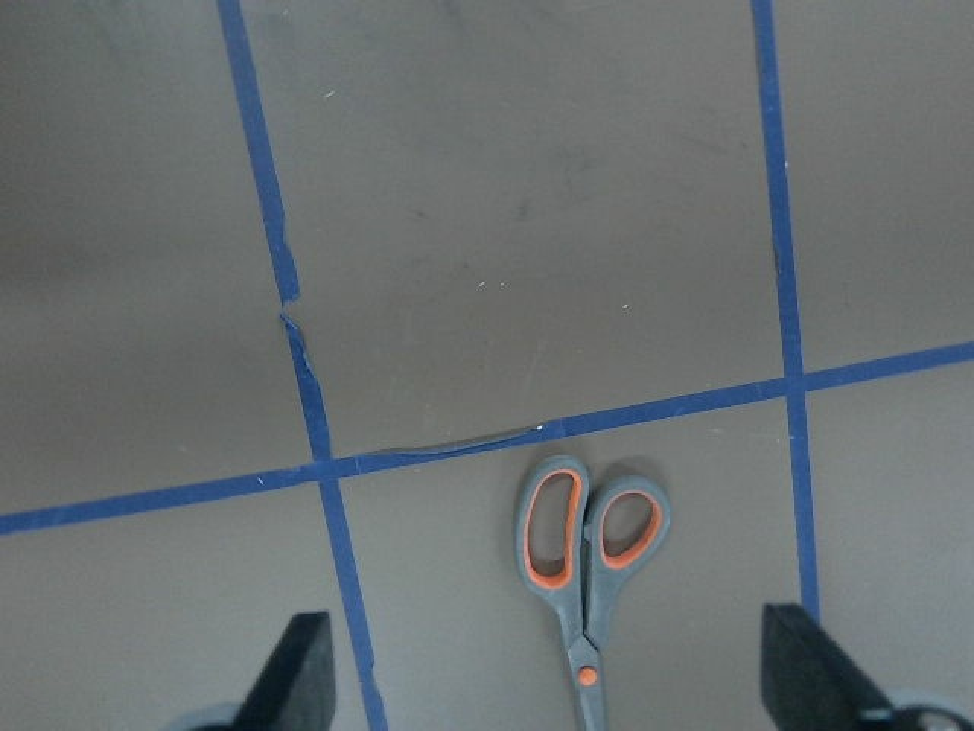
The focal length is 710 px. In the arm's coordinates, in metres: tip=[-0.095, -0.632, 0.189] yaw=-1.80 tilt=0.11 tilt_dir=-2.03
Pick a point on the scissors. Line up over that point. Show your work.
Scissors: at (580, 593)
Spot straight below the gripper: (474, 436)
Offset right in the picture ≈ 0.051 m
Offset up in the picture ≈ -0.084 m
Picture right, in the arm's axes = (cos(yaw), sin(yaw)) = (cos(-1.80), sin(-1.80)) = (-0.227, -0.974)
Picture up, in the arm's axes = (-sin(yaw), cos(yaw)) = (0.974, -0.227)
Move = offset right × picture right + offset up × picture up = 0.051 × (-0.227, -0.974) + (-0.084) × (0.974, -0.227) = (-0.093, -0.031) m
Target = tip + move = (-0.095, -0.632) + (-0.093, -0.031) = (-0.188, -0.663) m
Length of the move = √((-0.093)² + (-0.031)²) = 0.098 m
Lined up before the move (within 0.02 m)? 0.098 ≥ 0.02, so no
